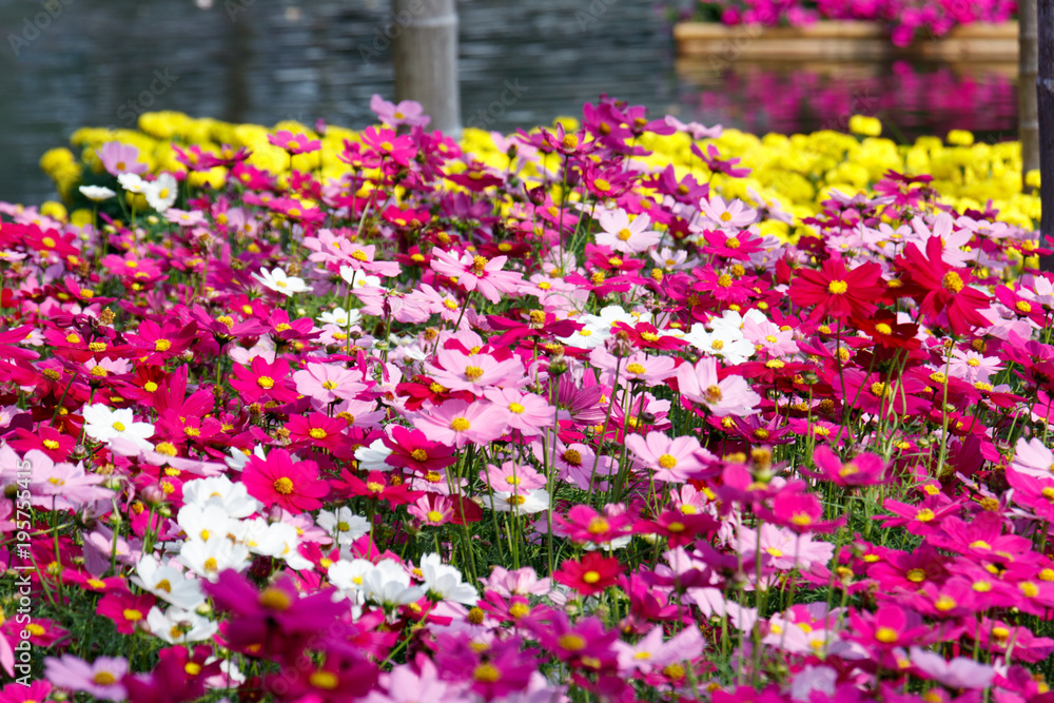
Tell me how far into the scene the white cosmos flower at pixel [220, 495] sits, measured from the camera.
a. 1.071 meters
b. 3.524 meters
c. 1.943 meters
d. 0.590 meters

a.

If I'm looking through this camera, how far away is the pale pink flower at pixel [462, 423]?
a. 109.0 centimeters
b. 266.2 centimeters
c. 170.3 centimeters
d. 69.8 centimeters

a.

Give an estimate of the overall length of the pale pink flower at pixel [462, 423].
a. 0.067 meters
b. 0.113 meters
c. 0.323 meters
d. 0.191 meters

a.

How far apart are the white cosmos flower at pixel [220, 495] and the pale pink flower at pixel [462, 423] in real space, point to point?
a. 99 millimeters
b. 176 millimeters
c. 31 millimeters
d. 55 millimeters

b.

